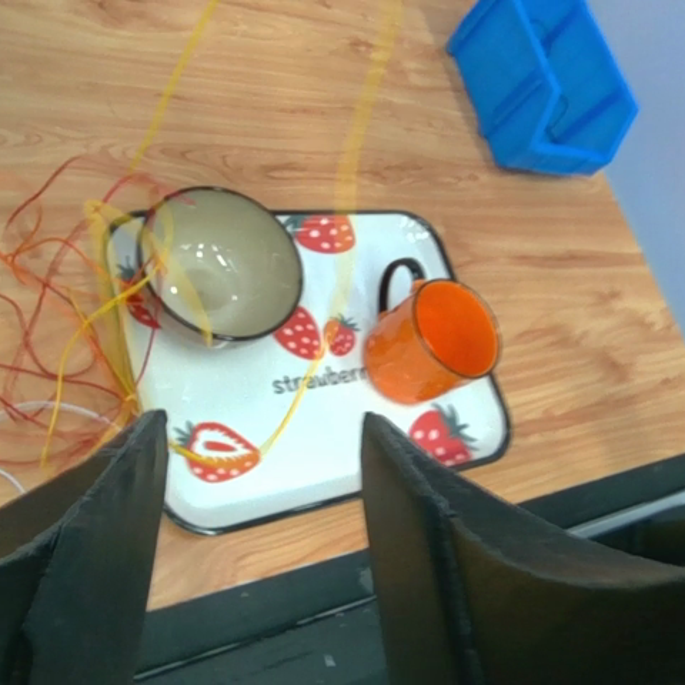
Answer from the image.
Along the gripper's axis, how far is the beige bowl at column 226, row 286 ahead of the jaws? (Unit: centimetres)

28.9 centimetres

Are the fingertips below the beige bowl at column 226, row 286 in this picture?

Yes

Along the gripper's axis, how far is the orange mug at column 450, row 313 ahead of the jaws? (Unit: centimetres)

29.1 centimetres

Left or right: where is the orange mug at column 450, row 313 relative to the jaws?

Right

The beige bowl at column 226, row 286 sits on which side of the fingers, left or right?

Left

